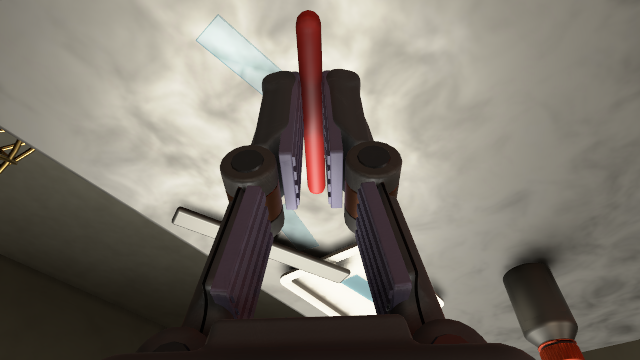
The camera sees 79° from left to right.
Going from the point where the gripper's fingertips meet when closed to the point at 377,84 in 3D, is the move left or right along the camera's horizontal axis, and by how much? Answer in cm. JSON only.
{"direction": "right", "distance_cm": 5.0}

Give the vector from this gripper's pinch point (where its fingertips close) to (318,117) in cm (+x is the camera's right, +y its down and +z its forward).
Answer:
(0.2, -0.3, 0.8)

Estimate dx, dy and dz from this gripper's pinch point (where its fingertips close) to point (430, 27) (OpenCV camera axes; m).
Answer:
(0.083, -0.092, 0.150)

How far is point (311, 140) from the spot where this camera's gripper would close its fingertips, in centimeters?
1.6

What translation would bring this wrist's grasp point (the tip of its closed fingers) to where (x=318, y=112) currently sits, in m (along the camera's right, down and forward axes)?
(0.002, -0.005, 0.007)

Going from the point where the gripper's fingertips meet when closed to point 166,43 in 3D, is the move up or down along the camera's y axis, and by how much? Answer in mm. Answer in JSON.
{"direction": "up", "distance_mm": 82}

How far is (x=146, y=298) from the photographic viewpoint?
80.37 inches

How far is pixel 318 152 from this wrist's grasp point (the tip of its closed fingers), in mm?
22

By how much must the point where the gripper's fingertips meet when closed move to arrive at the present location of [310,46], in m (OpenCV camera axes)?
(0.000, -0.023, -0.012)

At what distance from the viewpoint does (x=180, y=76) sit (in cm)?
31.1

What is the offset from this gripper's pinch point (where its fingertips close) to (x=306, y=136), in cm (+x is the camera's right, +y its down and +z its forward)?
(-0.3, 0.3, 1.6)

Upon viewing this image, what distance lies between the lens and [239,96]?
32.5 cm

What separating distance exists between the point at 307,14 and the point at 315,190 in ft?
0.247

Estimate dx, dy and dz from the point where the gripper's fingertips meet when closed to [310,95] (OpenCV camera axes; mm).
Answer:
(-1, -10, 1)

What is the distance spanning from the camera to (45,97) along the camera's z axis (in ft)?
1.062

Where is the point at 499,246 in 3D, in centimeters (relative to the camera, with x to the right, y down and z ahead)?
(22.1, 8.2, 47.9)

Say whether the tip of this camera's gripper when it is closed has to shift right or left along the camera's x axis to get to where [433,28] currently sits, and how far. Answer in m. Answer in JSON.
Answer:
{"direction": "right", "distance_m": 0.086}

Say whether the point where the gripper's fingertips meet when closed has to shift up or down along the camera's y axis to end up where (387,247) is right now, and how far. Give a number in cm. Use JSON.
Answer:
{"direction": "down", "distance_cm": 3.4}
